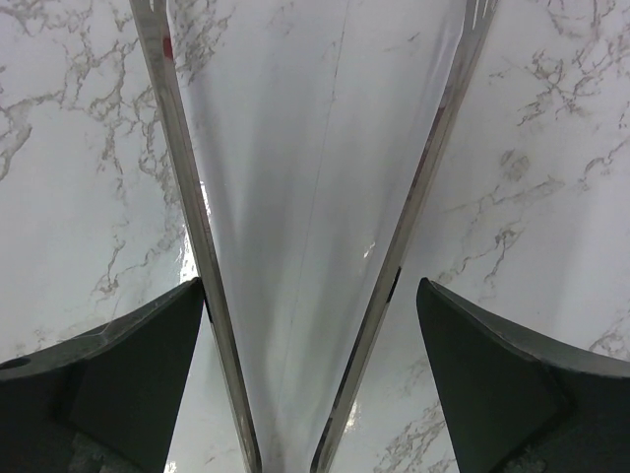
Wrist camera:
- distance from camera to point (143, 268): 6.6 inches
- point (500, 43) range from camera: 6.2 inches
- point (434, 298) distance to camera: 5.2 inches
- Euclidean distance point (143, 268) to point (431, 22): 6.3 inches
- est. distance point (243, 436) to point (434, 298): 4.3 inches
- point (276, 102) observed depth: 6.3 inches
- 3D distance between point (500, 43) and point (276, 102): 3.8 inches
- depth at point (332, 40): 6.2 inches
